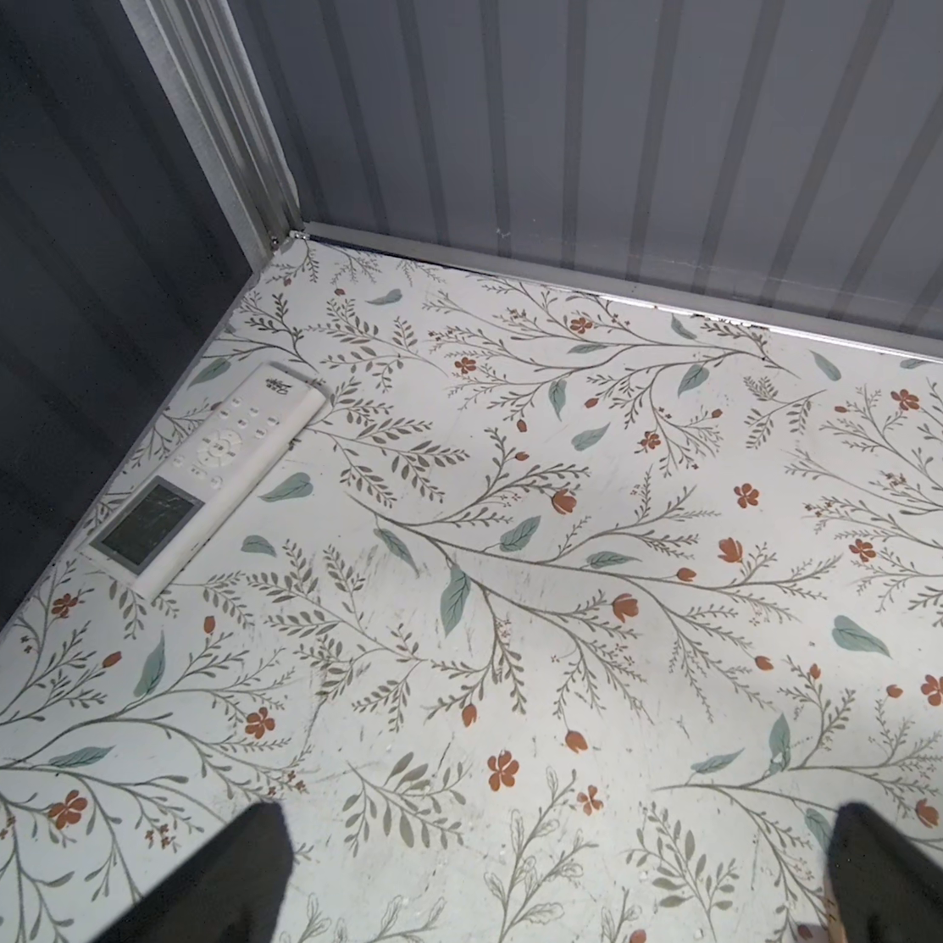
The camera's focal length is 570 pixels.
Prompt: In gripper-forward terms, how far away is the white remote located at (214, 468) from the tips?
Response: Only counting the approach direction, the white remote located at (214, 468) is forward of the fingertip plane by 25.8 cm.

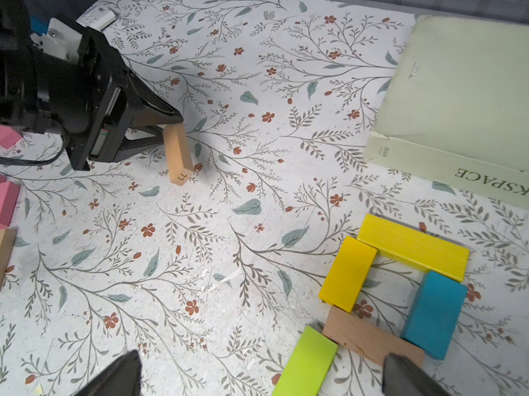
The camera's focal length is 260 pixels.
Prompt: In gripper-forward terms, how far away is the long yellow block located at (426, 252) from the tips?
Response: Only counting the approach direction, the long yellow block located at (426, 252) is forward of the fingertip plane by 13.5 cm.

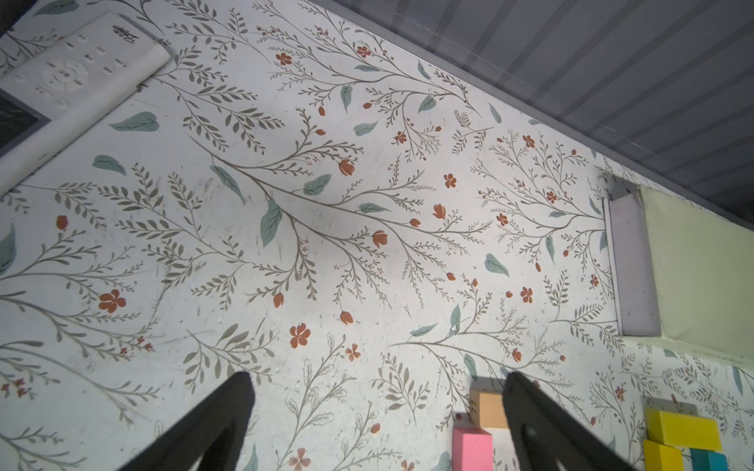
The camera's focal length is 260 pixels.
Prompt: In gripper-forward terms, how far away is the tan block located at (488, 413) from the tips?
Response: Only counting the approach direction, the tan block located at (488, 413) is forward of the fingertip plane by 7.3 cm.

